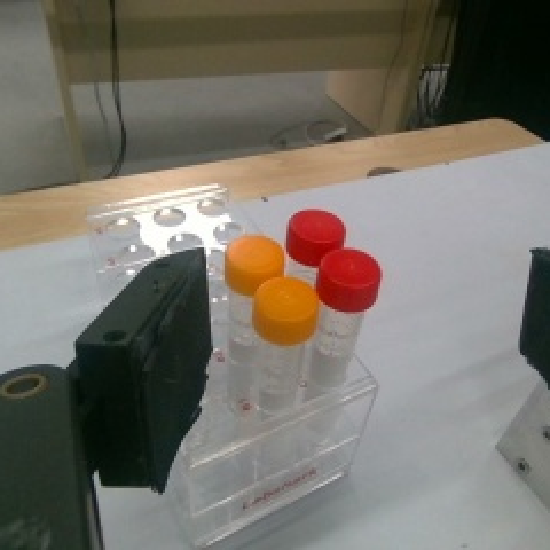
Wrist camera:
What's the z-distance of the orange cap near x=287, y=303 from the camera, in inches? Somewhere near 6.0 in.
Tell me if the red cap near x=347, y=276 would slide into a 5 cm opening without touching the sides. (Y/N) Y
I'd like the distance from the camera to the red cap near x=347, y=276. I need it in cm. Somewhere near 15.8 cm.
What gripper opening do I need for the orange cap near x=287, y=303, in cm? About 2.0 cm, judging by the image.
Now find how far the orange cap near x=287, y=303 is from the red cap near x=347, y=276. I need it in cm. I'd say 2.1 cm.
